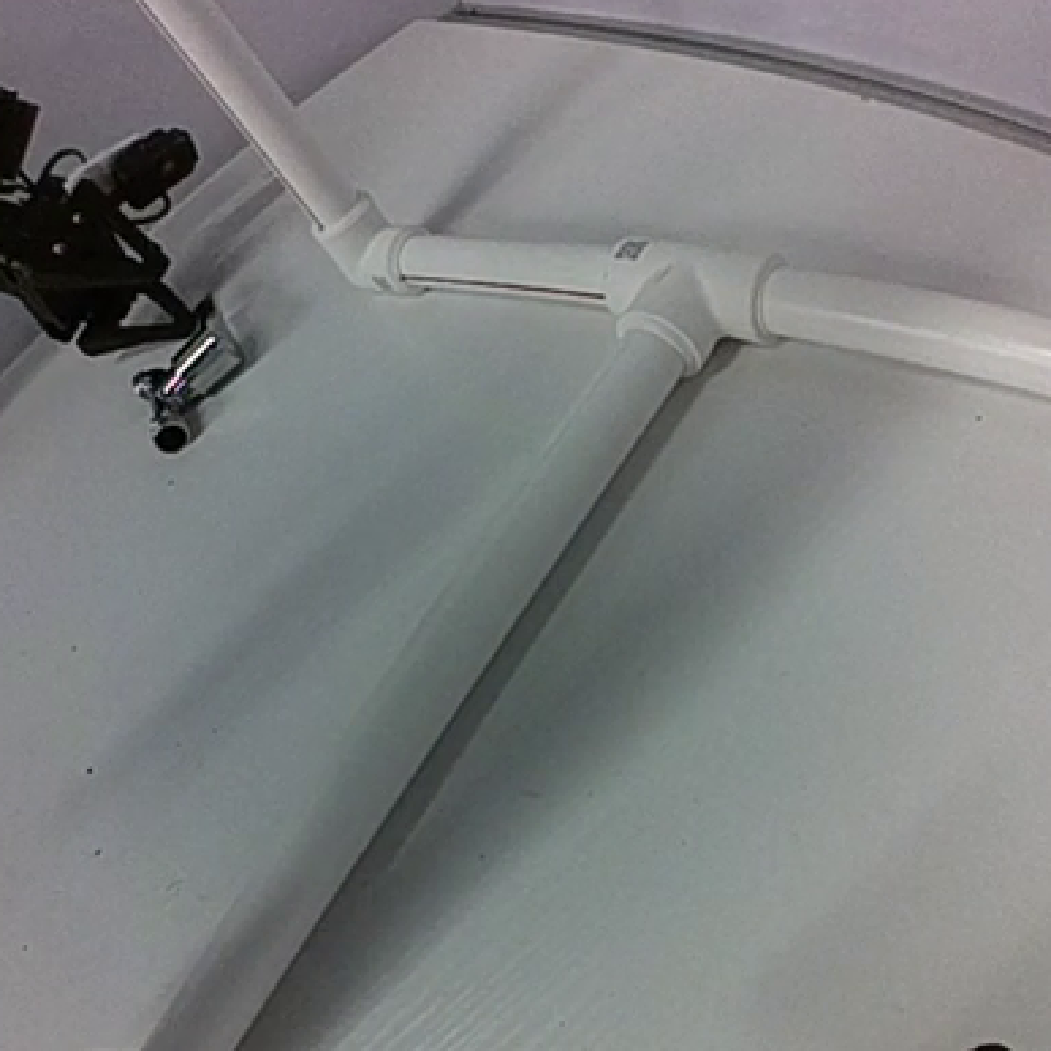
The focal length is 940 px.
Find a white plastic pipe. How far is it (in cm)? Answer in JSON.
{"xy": [226, 989], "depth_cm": 25.5}
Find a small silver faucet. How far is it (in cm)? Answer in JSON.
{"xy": [207, 359], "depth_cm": 46.0}
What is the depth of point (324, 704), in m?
0.33
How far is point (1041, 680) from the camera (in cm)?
22.8
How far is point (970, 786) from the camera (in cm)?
22.4
